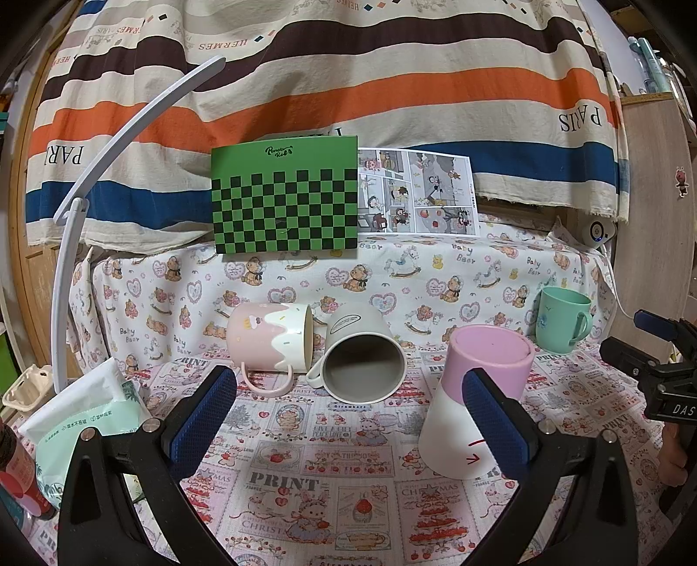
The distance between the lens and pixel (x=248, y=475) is 16.5 centimeters.
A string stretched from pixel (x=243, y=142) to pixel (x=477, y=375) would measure 39.8 centimeters.
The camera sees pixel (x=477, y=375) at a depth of 9.4 centimeters.
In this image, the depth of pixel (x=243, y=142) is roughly 32.7 centimeters.
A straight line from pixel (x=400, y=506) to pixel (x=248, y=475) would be 11.9 centimeters long.
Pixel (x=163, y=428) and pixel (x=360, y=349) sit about 27.6 centimeters from each other.
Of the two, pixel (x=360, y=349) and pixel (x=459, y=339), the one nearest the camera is pixel (x=459, y=339).
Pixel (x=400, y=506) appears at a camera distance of 14.1 centimeters.
